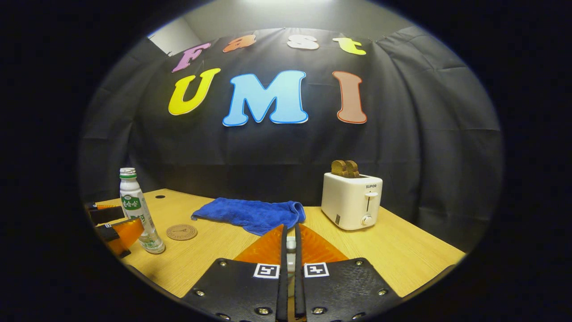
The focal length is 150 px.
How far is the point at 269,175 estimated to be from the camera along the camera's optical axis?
1.827 feet

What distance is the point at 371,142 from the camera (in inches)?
22.31

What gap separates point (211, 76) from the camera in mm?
537

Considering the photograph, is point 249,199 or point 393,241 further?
point 249,199

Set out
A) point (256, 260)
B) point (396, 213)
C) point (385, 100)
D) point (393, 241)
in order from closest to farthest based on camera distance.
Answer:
point (256, 260), point (393, 241), point (396, 213), point (385, 100)

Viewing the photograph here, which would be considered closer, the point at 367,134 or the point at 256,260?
the point at 256,260

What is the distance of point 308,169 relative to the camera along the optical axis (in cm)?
56.0

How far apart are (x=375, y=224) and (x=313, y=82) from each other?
26.67 inches

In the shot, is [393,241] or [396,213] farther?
[396,213]

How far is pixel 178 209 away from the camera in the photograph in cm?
39.7

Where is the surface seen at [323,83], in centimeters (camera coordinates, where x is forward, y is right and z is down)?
(54.6, 17.3, -43.2)

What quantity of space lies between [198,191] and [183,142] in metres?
0.28

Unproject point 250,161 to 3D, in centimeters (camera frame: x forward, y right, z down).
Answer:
(54.9, -13.9, -1.9)

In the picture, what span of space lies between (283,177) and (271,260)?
48.4 cm

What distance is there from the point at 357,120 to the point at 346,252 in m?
0.59

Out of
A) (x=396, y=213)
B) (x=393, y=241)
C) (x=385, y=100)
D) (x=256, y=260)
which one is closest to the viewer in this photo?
(x=256, y=260)

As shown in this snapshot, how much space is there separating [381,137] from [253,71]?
2.325ft

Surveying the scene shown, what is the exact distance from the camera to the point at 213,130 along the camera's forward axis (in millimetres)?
548

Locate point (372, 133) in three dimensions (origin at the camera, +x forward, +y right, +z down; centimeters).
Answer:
(56.5, 40.7, -17.2)

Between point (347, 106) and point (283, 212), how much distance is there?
56.8cm

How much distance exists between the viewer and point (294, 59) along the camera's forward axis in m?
0.54

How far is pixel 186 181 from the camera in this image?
0.58m

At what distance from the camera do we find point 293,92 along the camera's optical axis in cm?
53.5
